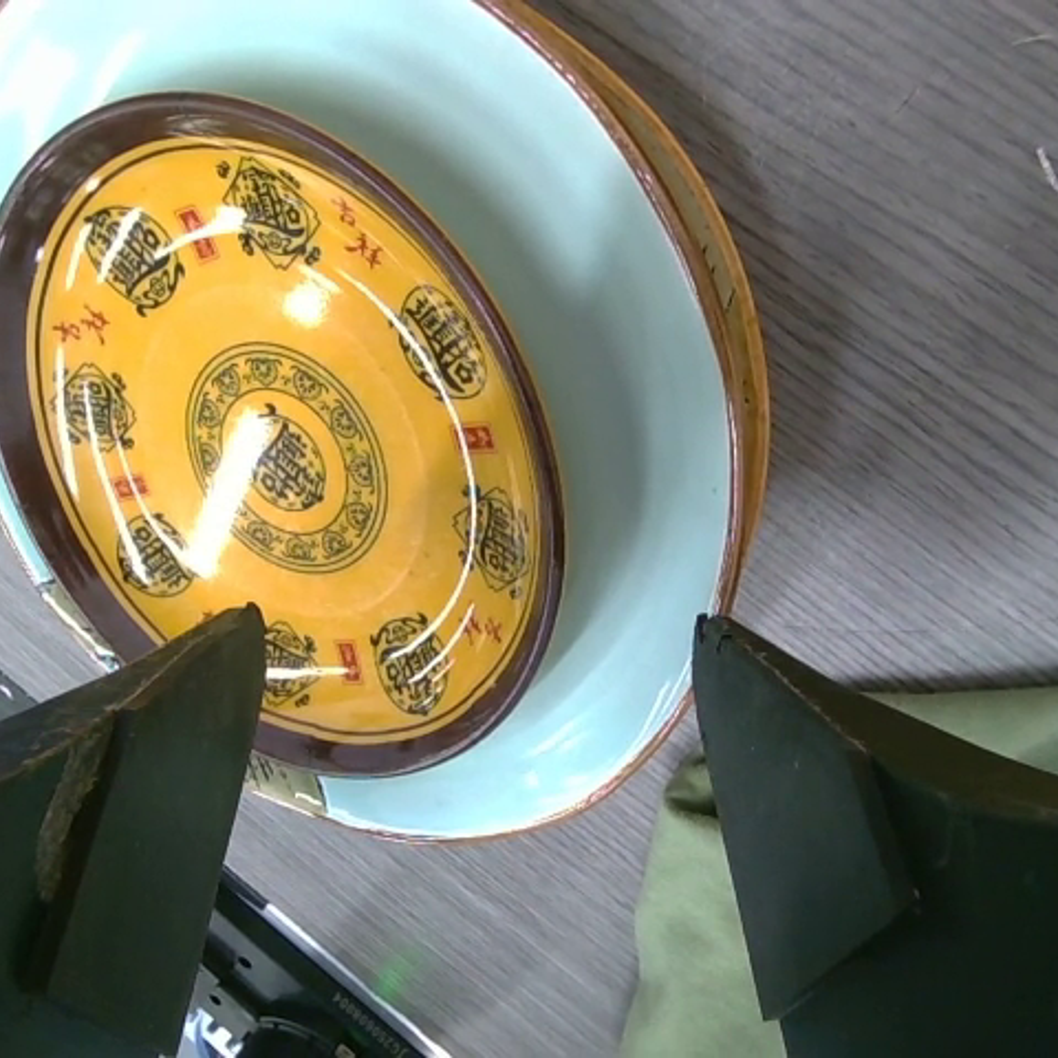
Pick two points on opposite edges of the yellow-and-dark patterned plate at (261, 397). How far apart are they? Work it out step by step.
Actual span ≈ 14.7 cm
Opposite edges: (82, 119), (460, 749)
Span in the image = √((460 - 82)² + (749 - 119)²) = 735 px
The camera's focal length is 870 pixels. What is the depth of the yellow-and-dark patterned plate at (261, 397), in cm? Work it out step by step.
Depth = focal length × actual span / span in the image = 870 × 14.7 / 735 = 17.4 cm
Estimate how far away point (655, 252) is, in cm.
13.2
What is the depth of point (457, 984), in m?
0.29
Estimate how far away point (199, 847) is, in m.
0.12
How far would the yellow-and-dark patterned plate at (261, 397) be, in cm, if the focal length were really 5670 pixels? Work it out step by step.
Depth = focal length × actual span / span in the image = 5670 × 14.7 / 735 = 113.4 cm
